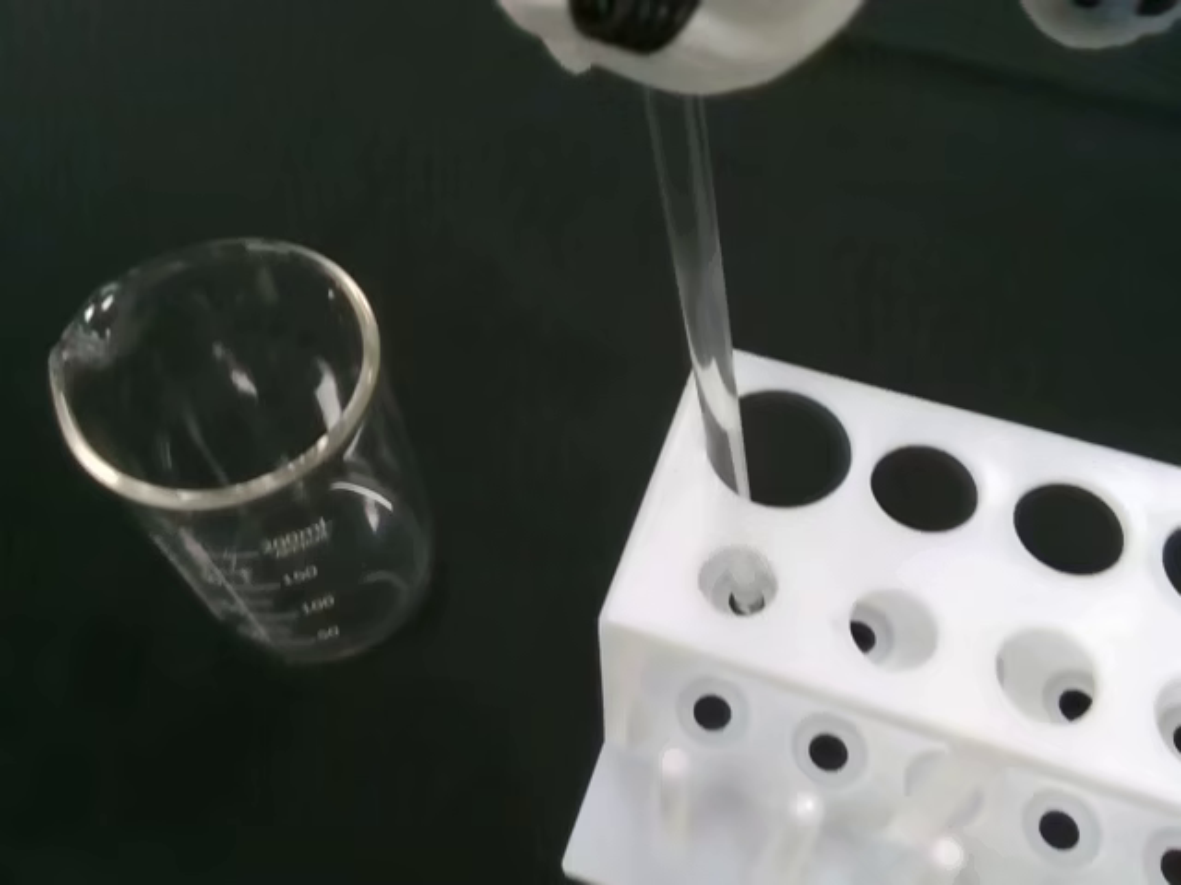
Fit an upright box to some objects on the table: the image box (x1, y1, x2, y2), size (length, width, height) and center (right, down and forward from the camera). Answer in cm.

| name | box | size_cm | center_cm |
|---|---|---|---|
| clear glass beaker | [50, 240, 432, 662] | [6.8, 6.5, 9.6] | [-7.8, 0.8, 28.2] |

